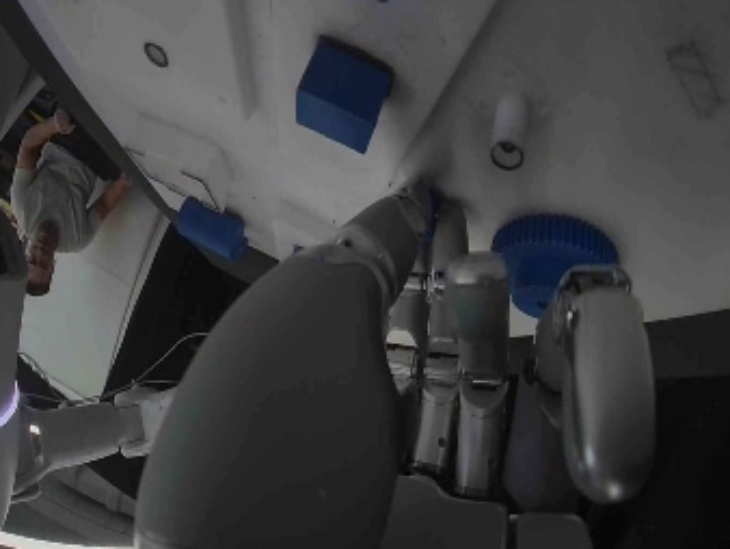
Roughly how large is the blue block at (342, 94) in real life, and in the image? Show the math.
Real size ≈ 2.0 cm
Endpoints: (325, 135), (359, 55)
Size in pixels = √((359 - 325)² + (135 - 55)²) = 87 px
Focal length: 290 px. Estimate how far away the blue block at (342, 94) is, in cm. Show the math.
Distance = focal length · real size / size in pixels = 290 · 2.0 / 87 = 6.7 cm
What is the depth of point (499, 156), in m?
0.07
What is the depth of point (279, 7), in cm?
6.2
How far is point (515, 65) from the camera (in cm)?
6.1
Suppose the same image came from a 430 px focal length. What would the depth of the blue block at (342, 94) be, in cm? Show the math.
Distance = focal length · real size / size in pixels = 430 · 2.0 / 87 = 9.9 cm
